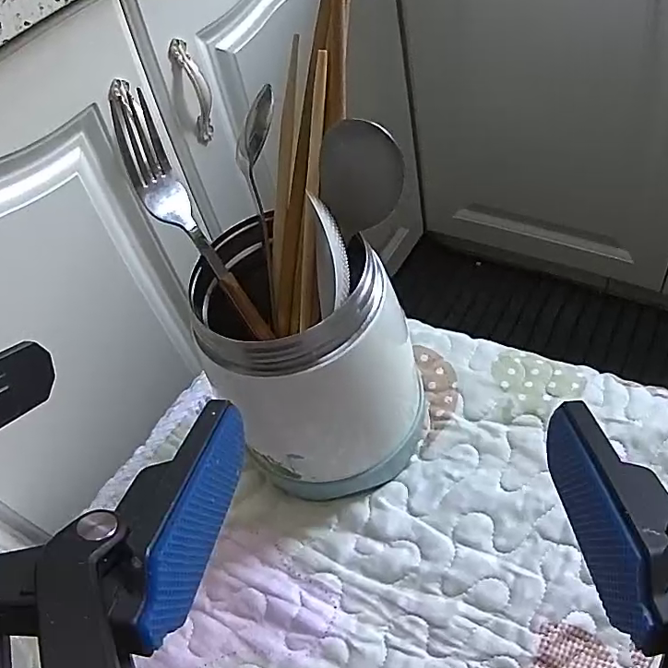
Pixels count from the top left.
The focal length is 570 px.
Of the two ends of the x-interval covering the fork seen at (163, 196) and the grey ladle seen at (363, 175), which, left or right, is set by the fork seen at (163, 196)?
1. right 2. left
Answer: 2
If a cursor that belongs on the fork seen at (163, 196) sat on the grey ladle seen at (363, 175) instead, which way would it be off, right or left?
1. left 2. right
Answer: 2
